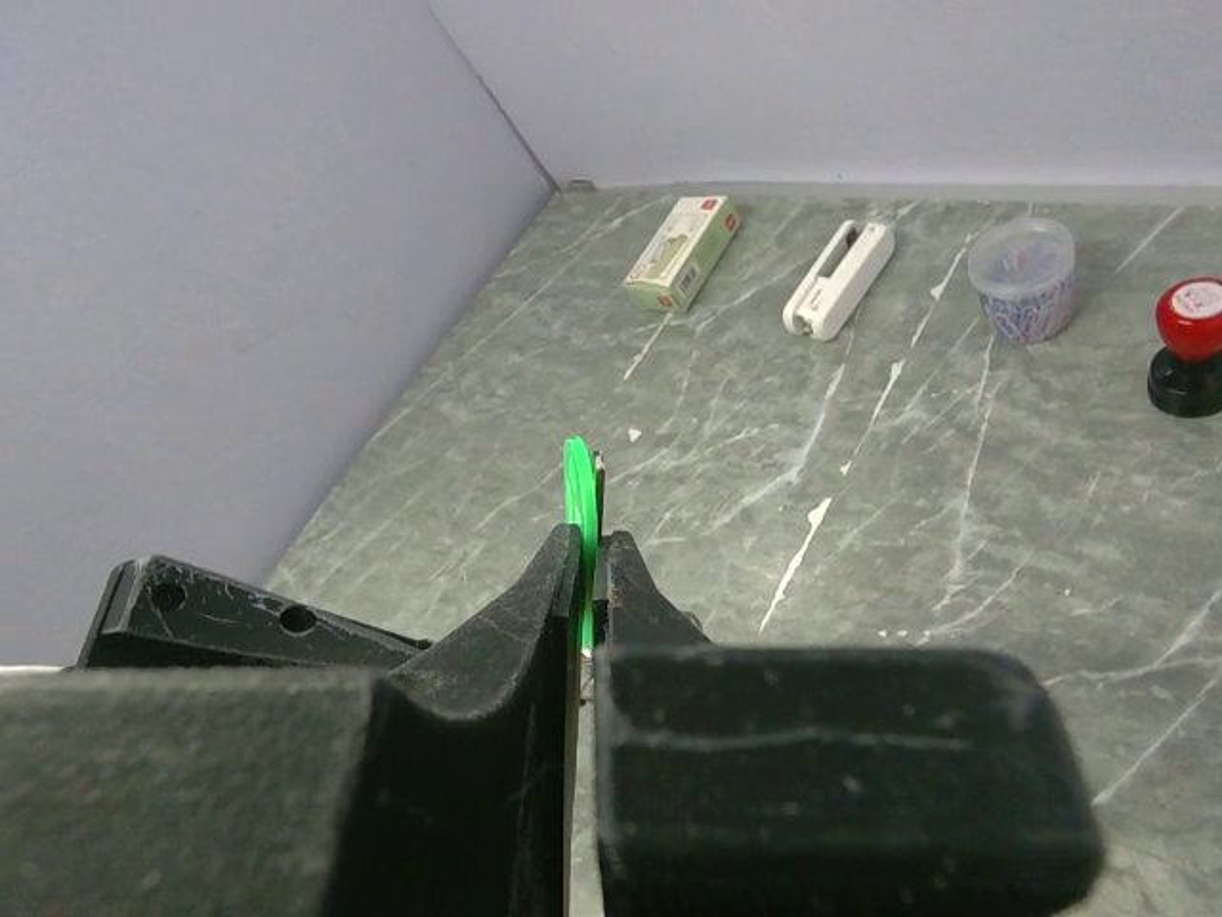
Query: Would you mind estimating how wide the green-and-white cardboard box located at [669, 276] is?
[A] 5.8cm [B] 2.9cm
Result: A
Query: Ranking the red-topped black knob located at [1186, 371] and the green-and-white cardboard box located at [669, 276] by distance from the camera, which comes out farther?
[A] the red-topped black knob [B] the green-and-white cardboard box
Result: B
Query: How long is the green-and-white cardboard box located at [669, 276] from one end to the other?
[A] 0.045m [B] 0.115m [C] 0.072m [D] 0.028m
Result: B
